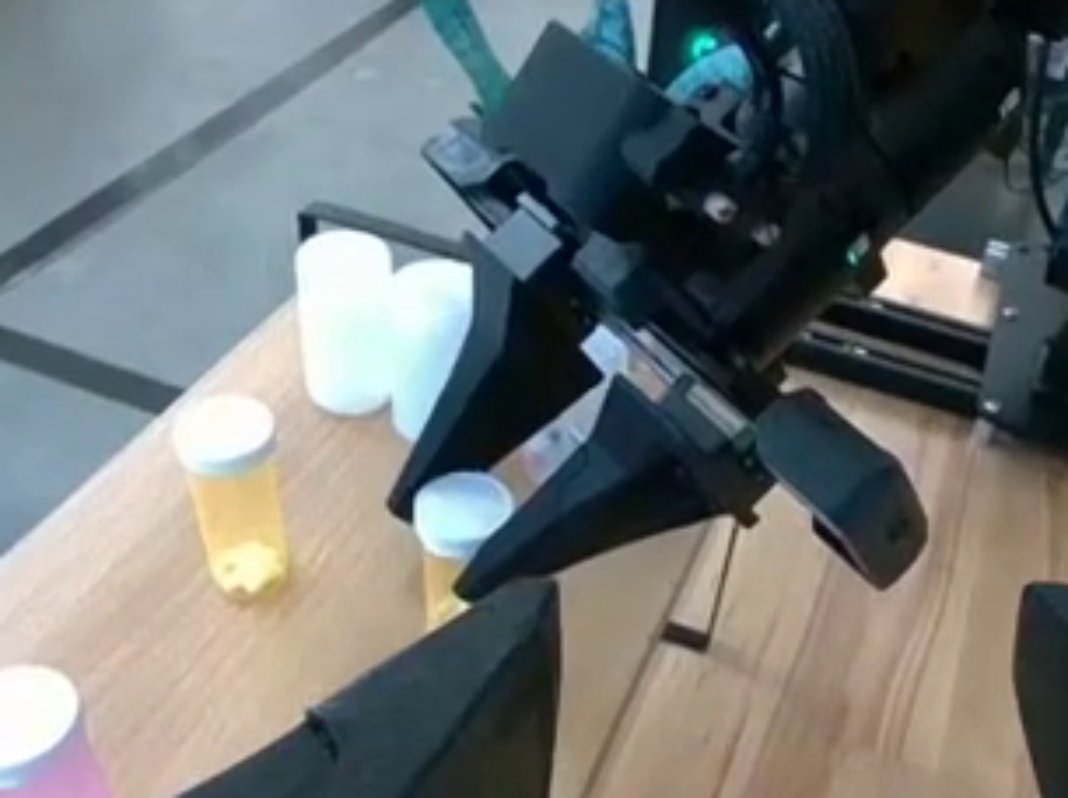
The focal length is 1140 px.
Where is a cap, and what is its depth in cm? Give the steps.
Pixel: (463, 505)
Edge pixels: (414, 516), (509, 516)
Size in pixels = 509 - 414 = 95 px
Physical size ≈ 2.5 cm
Depth = focal length × physical size / size in pixels = 1140 × 2.5 / 95 = 30.0 cm
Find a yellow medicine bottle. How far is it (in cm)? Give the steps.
Pixel: (222, 432)
Edge pixels: (193, 507), (278, 485)
Size in pixels = √((278 - 193)² + (507 - 485)²) = 88 px
Physical size ≈ 2.4 cm
Depth = focal length × physical size / size in pixels = 1140 × 2.4 / 88 = 31.1 cm
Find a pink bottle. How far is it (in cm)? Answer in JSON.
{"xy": [12, 729], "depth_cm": 24.2}
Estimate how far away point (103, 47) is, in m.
2.753
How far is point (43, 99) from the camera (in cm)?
253.3
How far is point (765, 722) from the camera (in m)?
0.518
